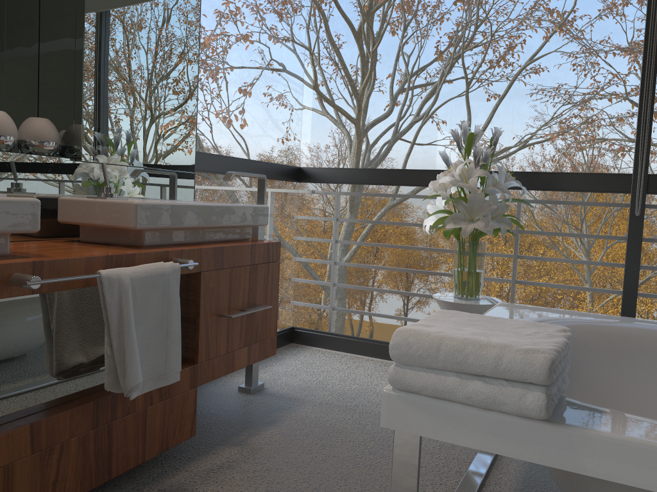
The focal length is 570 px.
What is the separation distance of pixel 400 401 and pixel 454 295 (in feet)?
4.86

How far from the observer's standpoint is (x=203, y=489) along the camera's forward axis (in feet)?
5.61

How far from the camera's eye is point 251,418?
229 cm

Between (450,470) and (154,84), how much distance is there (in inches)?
71.6

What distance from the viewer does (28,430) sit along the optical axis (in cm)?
139

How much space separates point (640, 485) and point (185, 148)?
208cm

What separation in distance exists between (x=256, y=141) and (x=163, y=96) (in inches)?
118

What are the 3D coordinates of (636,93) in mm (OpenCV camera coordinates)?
(6295, -3001, 11641)

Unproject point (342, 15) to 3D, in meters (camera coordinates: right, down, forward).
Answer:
(0.36, -5.97, 15.04)

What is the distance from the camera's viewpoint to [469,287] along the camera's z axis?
8.18 feet

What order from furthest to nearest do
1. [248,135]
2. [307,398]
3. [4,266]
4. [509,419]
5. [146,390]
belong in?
[248,135], [307,398], [146,390], [4,266], [509,419]

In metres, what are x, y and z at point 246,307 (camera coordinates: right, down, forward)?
(-0.31, 0.26, 2.18)

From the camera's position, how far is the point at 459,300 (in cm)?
249

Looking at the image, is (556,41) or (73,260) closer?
(73,260)

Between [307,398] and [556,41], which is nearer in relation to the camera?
[307,398]

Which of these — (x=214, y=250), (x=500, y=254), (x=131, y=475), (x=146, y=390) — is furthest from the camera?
(x=500, y=254)

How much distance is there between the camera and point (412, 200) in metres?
5.20

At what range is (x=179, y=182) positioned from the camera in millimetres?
2475

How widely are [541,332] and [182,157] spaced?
1772 mm

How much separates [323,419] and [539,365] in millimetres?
1448

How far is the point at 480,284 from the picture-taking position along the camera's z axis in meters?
2.51

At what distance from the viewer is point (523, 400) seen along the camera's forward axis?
1.03 metres

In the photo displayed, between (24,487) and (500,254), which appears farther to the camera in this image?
(500,254)
